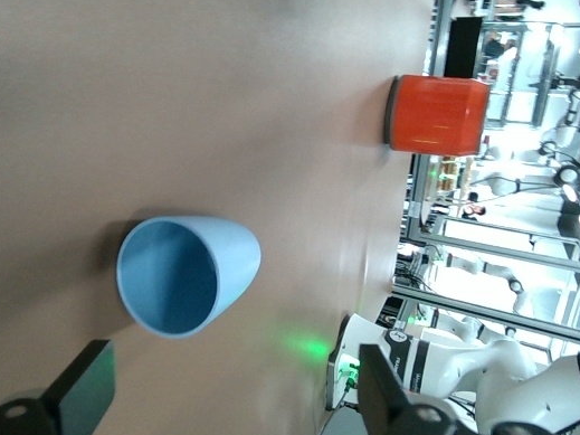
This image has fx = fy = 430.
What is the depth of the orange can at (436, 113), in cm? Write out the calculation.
Actual size ~ 17.0 cm
Opposite edges: (433, 153), (439, 77)
Size in pixels = sqrt((439 - 433)**2 + (153 - 77)**2) = 76 px
Depth = focal length * actual size / size in pixels = 430 * 17.0 / 76 = 96.2 cm
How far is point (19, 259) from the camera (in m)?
0.229
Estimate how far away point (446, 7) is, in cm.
187.0
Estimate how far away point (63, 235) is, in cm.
25.1
